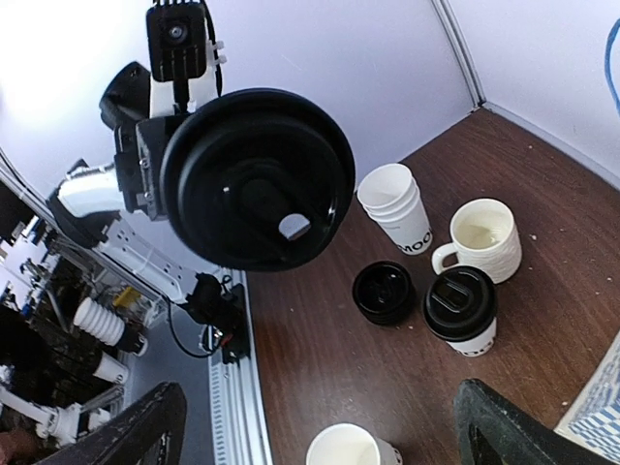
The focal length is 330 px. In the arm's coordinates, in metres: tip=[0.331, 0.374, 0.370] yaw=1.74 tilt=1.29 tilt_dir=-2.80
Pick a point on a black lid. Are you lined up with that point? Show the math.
Black lid: at (461, 300)
Going straight down, the gripper lands at: (473, 461)
Gap right in the picture ≈ 0.041 m (measured in the arm's xy plane; from this camera angle, the point appears left of the landing spot)
Gap up in the picture ≈ 0.156 m
Picture right, in the arm's axes = (cos(yaw), sin(yaw)) = (cos(1.74), sin(1.74)) = (-0.168, 0.986)
Picture up, in the arm's axes = (-sin(yaw), cos(yaw)) = (-0.986, -0.168)
Move = gap right × picture right + gap up × picture up = 0.041 × (-0.168, 0.986) + 0.156 × (-0.986, -0.168) = (-0.161, 0.014) m
Target = tip + move = (0.331, 0.374) + (-0.161, 0.014) = (0.170, 0.388) m
Length of the move = √((-0.161)² + 0.014²) = 0.162 m
Lined up (within 0.02 m)? 0.162 ≥ 0.02, so no
